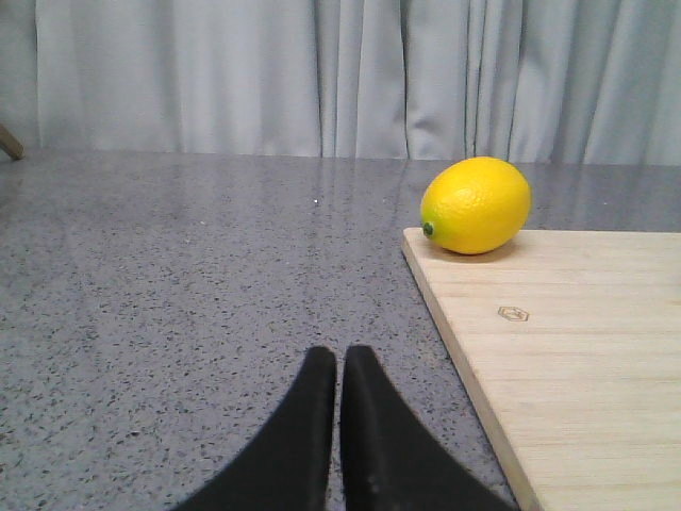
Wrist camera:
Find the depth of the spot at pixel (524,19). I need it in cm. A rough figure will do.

Around 71 centimeters

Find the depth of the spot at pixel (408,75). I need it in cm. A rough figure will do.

Around 72 centimeters

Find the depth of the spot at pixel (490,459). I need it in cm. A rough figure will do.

Around 22 centimeters

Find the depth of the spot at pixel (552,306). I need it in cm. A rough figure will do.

Around 31 centimeters

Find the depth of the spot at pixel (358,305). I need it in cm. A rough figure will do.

Around 34 centimeters

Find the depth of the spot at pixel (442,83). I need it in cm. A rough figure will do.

Around 71 centimeters

